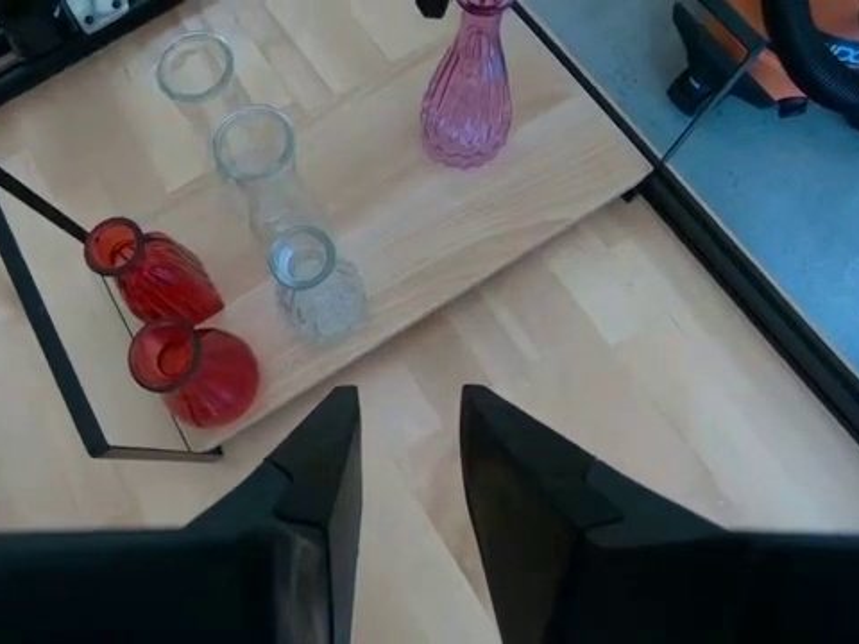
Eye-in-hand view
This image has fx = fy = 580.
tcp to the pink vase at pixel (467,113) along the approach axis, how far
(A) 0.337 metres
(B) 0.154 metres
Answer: A
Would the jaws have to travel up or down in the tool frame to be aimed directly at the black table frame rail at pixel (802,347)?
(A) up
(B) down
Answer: B
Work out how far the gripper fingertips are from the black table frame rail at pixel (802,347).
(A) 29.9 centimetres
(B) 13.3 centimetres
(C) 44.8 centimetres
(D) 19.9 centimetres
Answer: C
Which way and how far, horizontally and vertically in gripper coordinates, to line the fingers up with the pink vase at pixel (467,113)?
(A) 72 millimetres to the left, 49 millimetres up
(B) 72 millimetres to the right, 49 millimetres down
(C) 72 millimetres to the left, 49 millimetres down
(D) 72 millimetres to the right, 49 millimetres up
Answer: D
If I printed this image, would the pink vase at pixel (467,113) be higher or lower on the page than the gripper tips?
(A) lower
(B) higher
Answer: B
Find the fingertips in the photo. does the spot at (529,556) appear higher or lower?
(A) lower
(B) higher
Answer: A
